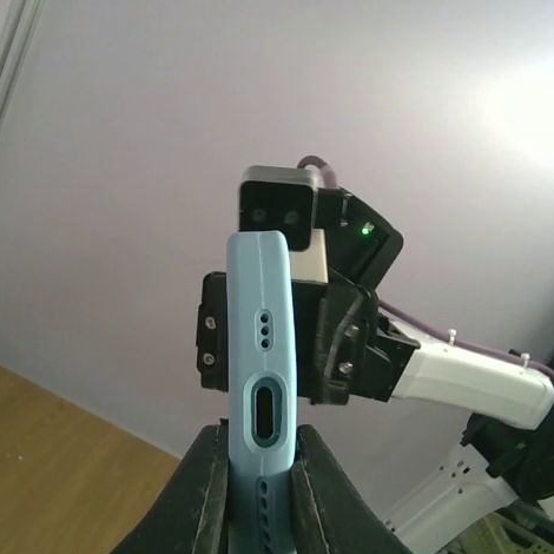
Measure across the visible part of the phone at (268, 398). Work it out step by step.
True size ≈ 1.2 cm
Edge pixels: (229, 398), (296, 398)
Size in pixels = 296 − 229 = 67 px
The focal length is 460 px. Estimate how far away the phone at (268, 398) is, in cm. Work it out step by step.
Depth = focal length × true size ÷ size in pixels = 460 × 1.2 ÷ 67 = 8.2 cm
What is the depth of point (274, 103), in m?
0.718
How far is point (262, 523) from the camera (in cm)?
5.9
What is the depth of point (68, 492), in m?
0.617
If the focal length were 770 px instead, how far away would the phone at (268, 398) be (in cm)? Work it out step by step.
Depth = focal length × true size ÷ size in pixels = 770 × 1.2 ÷ 67 = 13.8 cm
